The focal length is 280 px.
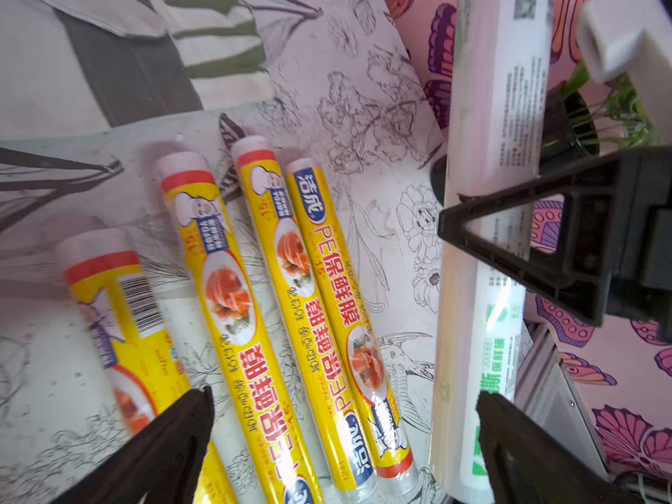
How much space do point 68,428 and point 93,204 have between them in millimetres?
139

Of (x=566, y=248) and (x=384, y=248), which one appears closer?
(x=566, y=248)

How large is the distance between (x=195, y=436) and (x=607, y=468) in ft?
2.50

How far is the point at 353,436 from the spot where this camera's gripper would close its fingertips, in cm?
17.2

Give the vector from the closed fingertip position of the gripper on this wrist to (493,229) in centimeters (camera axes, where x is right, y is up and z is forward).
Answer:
(7.8, 6.0, 4.7)

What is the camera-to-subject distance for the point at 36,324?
0.18m

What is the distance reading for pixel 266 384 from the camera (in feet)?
0.70

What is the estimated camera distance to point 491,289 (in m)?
0.15

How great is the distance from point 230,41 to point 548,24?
278 mm

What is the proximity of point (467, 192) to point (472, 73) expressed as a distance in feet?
0.19

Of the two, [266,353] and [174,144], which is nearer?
[266,353]

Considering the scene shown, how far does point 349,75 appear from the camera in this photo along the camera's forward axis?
15.07 inches

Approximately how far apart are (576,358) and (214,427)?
1.963 feet

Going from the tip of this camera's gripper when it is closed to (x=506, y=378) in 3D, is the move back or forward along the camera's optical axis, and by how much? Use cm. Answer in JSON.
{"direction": "forward", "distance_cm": 6.1}

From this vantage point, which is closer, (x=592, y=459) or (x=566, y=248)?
(x=566, y=248)

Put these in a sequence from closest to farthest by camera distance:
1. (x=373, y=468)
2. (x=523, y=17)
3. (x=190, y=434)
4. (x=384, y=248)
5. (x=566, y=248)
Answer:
(x=190, y=434) < (x=566, y=248) < (x=523, y=17) < (x=373, y=468) < (x=384, y=248)

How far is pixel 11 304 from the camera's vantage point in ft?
0.59

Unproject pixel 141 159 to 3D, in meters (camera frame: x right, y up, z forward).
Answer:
(-0.156, 0.070, 0.233)

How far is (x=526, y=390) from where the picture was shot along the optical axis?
1.436 feet

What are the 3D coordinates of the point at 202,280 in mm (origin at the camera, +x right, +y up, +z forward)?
(-98, -20, 213)

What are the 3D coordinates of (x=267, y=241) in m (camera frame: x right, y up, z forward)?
(-0.059, 0.009, 0.247)

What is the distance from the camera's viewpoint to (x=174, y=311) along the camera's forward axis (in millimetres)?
224

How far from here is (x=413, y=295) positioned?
0.35 metres

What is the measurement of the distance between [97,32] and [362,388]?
357mm

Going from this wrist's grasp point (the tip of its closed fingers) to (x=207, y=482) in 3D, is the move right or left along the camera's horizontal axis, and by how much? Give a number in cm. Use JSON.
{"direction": "left", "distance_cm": 8.6}

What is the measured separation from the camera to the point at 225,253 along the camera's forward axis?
0.721 ft

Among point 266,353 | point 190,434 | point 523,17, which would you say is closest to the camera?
point 190,434
